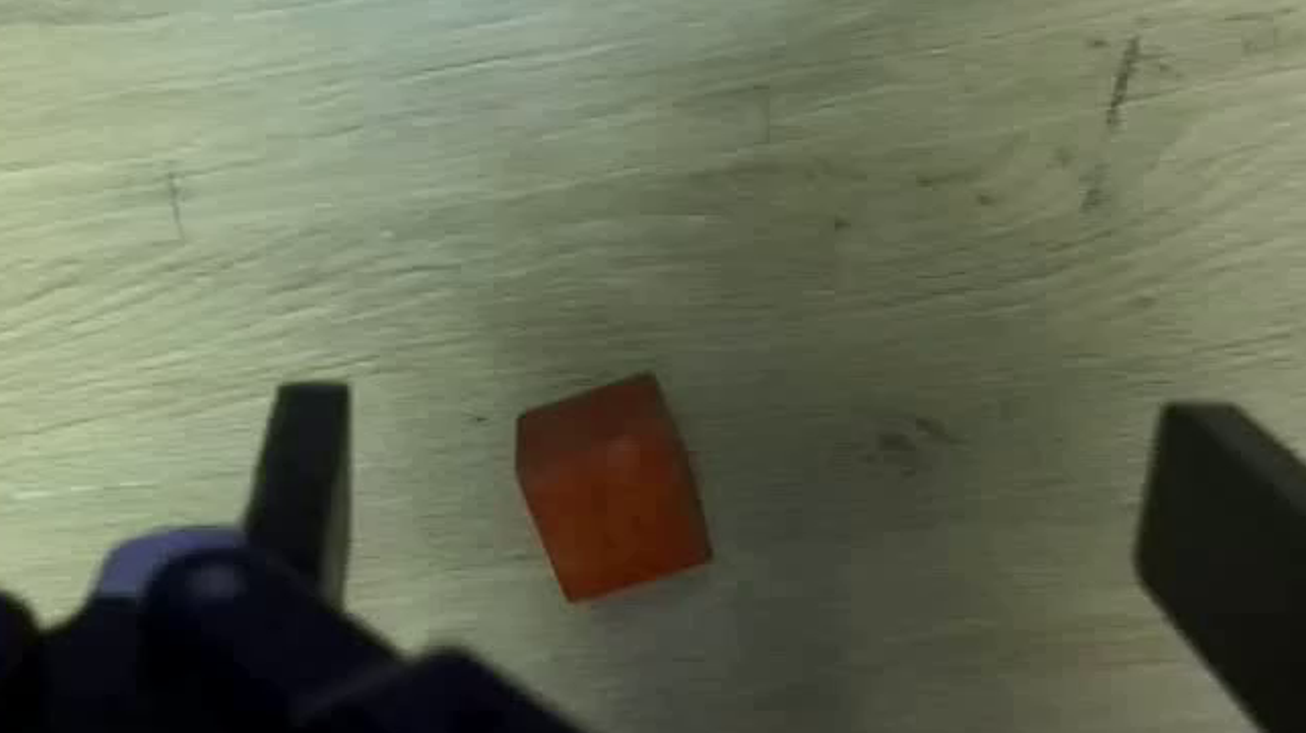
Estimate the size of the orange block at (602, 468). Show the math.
Real span ≈ 5.0 cm
Edge pixels: (579, 396), (640, 583)
Span in the image = √((640 − 579)² + (583 − 396)²) = 197 px
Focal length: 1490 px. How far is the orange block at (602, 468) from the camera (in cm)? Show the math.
Distance from the camera = focal length × real span ÷ span in the image = 1490 × 5.0 ÷ 197 = 37.8 cm
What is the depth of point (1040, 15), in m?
0.362
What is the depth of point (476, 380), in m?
0.399
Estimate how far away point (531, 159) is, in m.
0.381
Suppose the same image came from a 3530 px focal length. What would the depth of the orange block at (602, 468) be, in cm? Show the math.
Distance from the camera = focal length × real span ÷ span in the image = 3530 × 5.0 ÷ 197 = 89.6 cm
